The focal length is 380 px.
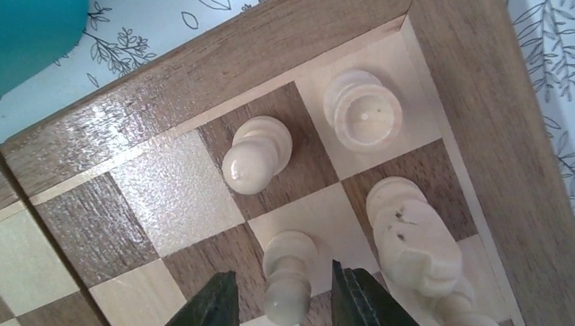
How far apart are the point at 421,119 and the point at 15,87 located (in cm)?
13.7

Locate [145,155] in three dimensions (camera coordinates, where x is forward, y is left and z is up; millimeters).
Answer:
(109, 41, 2)

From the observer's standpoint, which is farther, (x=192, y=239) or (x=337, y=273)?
(x=192, y=239)

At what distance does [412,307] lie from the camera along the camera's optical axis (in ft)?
0.38

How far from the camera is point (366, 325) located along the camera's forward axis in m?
0.07

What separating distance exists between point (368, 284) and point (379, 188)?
0.03 meters

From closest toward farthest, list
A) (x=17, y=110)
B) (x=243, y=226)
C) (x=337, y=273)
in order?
1. (x=337, y=273)
2. (x=243, y=226)
3. (x=17, y=110)

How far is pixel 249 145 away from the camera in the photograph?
8.2 centimetres

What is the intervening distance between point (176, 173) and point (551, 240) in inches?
4.27

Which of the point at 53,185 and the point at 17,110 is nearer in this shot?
the point at 53,185

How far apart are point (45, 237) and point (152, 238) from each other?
0.114 feet

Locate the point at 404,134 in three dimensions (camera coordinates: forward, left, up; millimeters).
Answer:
(103, -32, 8)

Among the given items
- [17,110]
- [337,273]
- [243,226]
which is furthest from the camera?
[17,110]

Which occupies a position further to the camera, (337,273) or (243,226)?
(243,226)

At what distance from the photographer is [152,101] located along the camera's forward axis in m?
0.10

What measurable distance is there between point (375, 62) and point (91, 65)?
0.312 feet

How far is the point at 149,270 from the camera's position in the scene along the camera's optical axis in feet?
0.39

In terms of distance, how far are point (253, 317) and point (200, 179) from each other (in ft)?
0.16

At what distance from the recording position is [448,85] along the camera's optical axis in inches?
3.90

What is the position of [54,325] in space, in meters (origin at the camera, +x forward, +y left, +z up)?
(0.127, 0.078, -0.054)

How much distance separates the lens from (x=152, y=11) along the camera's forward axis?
0.12m

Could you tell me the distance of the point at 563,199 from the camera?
0.346ft

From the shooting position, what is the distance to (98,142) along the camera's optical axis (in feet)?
0.36
